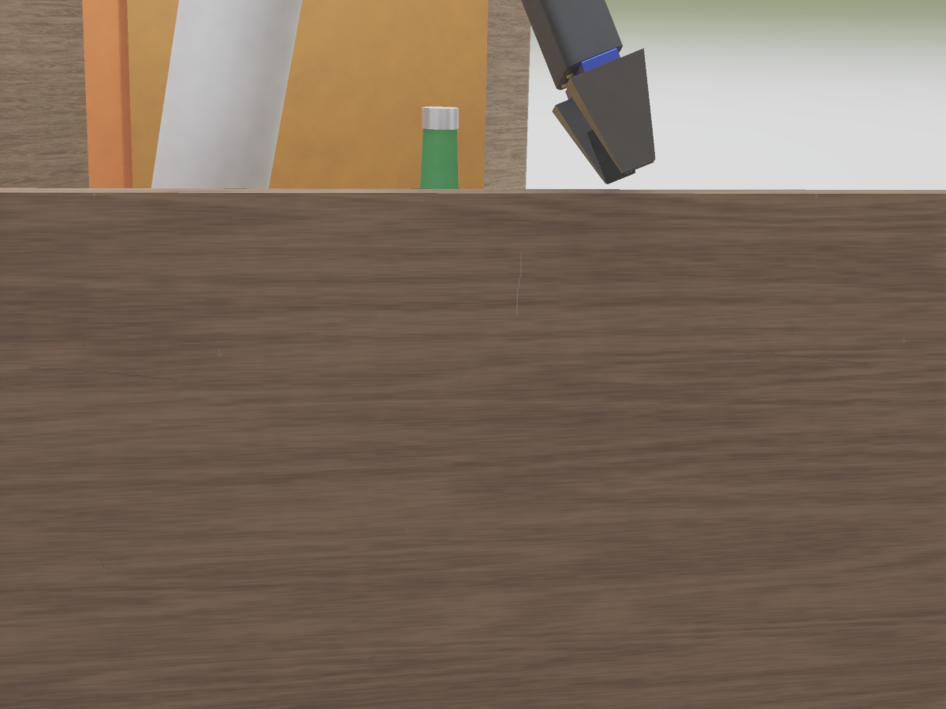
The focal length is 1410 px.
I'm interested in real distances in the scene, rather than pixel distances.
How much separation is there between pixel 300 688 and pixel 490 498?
0.137 meters

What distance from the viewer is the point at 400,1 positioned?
257.5 centimetres

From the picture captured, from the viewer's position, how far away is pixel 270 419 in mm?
682

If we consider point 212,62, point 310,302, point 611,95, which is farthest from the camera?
point 212,62

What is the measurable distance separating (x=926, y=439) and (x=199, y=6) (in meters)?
0.463

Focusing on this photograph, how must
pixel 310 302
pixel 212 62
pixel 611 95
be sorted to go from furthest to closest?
1. pixel 212 62
2. pixel 310 302
3. pixel 611 95

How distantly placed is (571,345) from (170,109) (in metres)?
0.285

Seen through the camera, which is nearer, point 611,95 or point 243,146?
point 611,95

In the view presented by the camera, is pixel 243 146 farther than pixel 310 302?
Yes

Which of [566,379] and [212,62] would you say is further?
[212,62]

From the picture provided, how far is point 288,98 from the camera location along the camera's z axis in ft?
8.446

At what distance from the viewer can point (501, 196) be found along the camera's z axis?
0.679 metres

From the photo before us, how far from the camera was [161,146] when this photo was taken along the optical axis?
82.5 centimetres

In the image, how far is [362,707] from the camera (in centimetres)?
72.4

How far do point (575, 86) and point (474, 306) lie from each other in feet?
0.417

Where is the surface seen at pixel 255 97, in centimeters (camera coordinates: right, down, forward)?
(-12.5, -14.7, 80.4)

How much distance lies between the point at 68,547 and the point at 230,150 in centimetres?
25.6

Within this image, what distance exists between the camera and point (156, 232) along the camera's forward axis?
652 millimetres

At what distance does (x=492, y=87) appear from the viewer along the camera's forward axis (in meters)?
6.337

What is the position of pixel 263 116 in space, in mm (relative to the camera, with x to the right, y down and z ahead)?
(-121, -138, 815)

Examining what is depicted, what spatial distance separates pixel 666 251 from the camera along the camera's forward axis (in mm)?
701

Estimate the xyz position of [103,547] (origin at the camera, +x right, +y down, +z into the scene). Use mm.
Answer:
(-179, 93, 680)

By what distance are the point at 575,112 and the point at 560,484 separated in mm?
189
